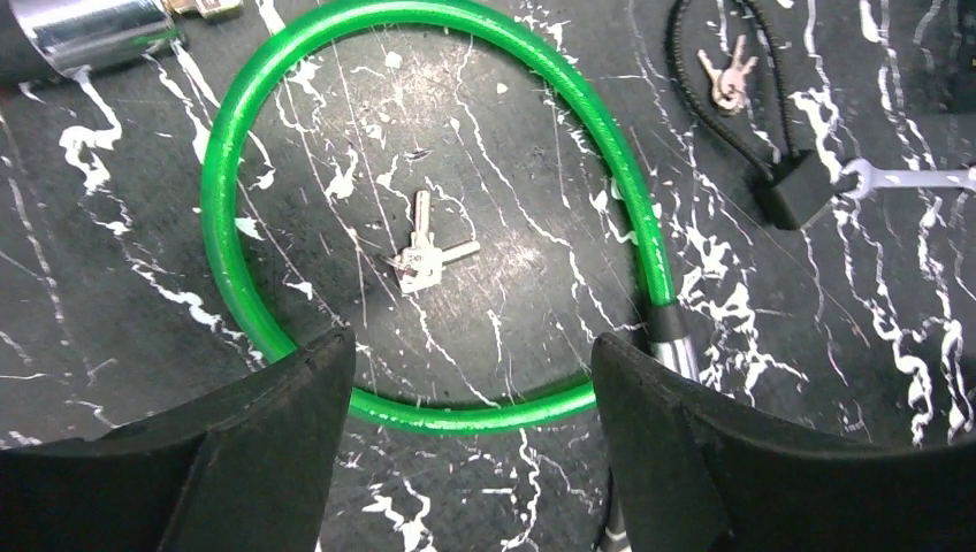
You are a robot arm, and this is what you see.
Teleop check — nudging the hand 30 cm forward, would it still be short of the wrench at (876, 178)? Answer in JSON. Answer: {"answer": false}
Relative to where the hand is now, is the wrench at (876, 178) left or right? Answer in JSON. Answer: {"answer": "right"}
